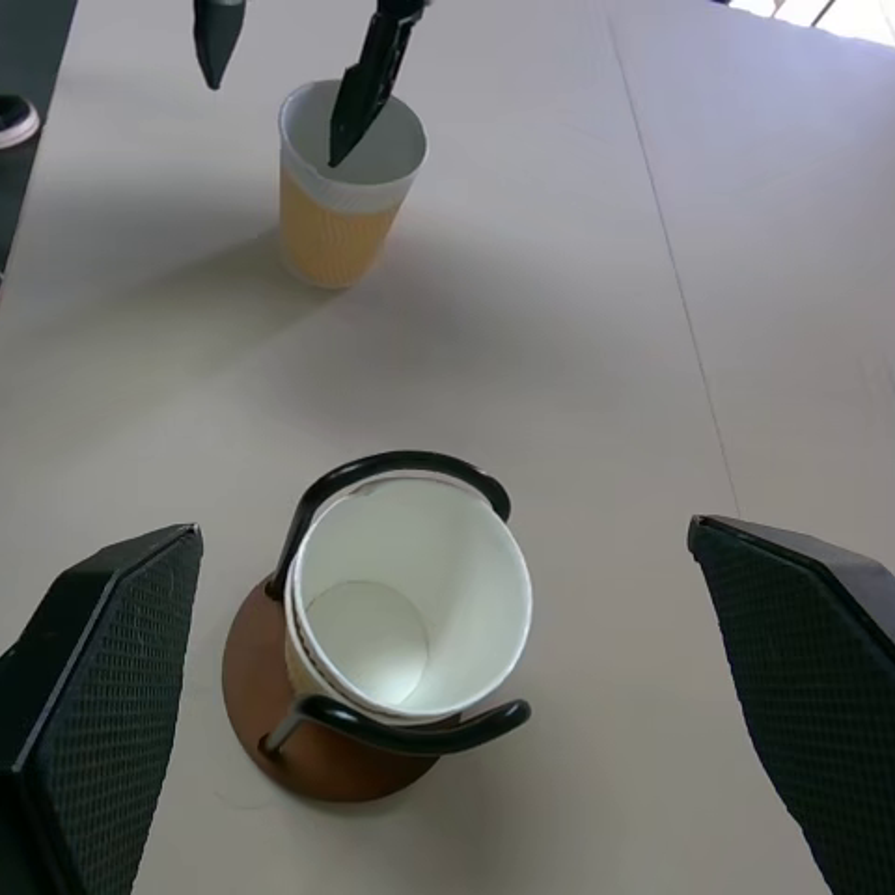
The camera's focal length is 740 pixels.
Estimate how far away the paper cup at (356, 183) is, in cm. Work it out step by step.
Actual size: about 6.1 cm
Opposite edges: (280, 183), (411, 183)
Size in pixels = 411 - 280 = 131 px
Distance = focal length * actual size / size in pixels = 740 * 6.1 / 131 = 34.5 cm
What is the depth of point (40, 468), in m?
0.32
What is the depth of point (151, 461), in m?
0.34
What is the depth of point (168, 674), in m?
0.09
